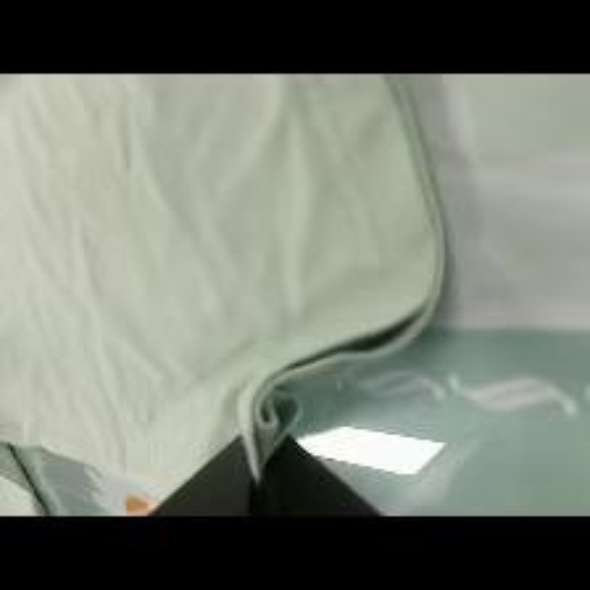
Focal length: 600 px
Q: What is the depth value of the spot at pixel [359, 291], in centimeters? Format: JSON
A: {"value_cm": 18.2}
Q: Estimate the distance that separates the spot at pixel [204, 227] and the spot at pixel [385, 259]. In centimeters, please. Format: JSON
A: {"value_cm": 7.2}
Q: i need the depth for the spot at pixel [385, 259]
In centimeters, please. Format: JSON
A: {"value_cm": 17.2}
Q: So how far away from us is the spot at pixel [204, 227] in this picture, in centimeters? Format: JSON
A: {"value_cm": 21.5}
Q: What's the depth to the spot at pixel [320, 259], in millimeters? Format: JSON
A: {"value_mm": 186}
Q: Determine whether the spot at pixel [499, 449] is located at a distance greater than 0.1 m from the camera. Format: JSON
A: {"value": true}
